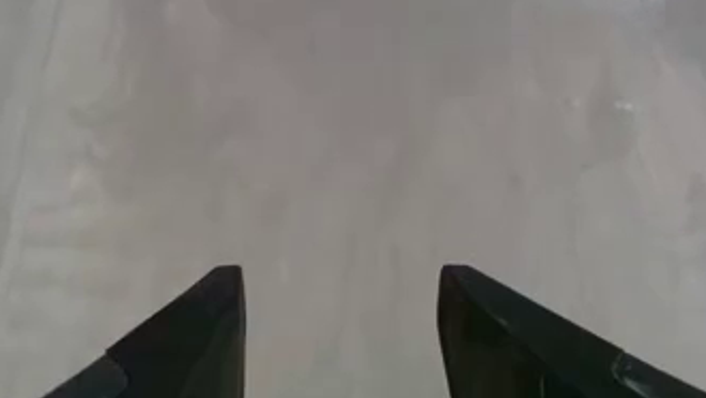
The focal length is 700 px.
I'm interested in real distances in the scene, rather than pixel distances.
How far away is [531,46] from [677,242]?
0.077 metres

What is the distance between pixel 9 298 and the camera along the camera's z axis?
0.494 ft

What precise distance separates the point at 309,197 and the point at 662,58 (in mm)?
142

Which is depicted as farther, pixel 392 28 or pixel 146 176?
pixel 392 28

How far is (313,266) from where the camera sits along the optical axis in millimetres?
174

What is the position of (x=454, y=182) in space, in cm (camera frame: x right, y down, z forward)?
(2.8, -0.5, 19.9)

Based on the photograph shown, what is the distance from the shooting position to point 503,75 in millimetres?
226

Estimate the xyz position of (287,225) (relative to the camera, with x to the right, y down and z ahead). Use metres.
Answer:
(-0.017, 0.007, 0.178)

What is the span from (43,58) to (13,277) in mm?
68

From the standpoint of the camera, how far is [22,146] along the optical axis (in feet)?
0.561

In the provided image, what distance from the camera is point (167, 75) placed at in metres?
0.194

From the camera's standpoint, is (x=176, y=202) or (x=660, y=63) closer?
(x=176, y=202)

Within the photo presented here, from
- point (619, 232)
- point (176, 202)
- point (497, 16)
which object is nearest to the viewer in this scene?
point (176, 202)

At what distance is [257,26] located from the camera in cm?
21.3

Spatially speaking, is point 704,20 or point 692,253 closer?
point 692,253

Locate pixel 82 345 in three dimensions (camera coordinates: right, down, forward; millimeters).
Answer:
(-61, 33, 150)

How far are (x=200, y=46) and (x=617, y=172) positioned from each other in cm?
13.0

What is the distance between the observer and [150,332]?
0.080 m

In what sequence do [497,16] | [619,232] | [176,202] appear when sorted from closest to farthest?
[176,202] < [619,232] < [497,16]

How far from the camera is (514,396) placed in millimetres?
82

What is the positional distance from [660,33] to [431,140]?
0.352 ft

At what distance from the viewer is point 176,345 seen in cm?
7.6

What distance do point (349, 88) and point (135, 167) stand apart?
0.225 feet
